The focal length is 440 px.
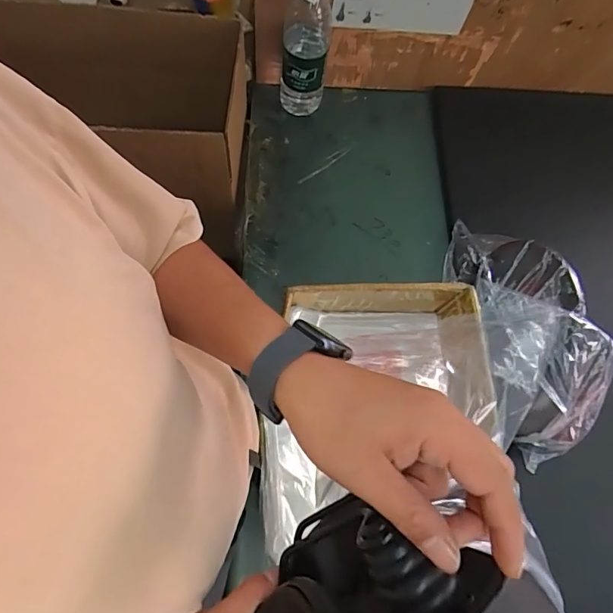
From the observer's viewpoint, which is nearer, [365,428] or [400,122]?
[365,428]

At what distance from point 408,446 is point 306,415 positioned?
59mm

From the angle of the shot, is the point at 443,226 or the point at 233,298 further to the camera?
the point at 443,226

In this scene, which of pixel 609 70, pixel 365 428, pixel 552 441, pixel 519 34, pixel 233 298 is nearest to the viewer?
pixel 365 428

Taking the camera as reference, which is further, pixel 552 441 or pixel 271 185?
pixel 271 185

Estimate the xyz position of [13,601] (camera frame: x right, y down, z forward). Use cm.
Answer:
(-12.6, 12.5, 18.9)

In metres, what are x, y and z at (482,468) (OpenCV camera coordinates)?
(0.092, 0.084, 0.243)

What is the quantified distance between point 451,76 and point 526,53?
0.154 meters

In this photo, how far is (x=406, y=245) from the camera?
0.954 m

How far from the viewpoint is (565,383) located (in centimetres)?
68.3

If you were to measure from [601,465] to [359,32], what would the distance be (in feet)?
3.190

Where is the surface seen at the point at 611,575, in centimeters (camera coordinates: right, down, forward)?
(51.0, 44.9, 80.4)

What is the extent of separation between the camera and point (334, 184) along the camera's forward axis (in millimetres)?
968

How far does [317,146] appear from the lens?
1.020 metres

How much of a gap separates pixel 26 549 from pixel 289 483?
1.767 feet

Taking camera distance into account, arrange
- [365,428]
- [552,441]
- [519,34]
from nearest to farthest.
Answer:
[365,428], [552,441], [519,34]

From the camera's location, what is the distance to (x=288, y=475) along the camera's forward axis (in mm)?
699

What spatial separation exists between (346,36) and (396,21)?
4.12 inches

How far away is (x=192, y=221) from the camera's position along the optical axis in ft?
1.313

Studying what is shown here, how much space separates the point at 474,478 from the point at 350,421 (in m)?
0.070

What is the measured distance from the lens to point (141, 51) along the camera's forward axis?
3.160 ft

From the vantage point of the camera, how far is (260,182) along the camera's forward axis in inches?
37.95

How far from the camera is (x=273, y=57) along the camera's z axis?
97.1 centimetres
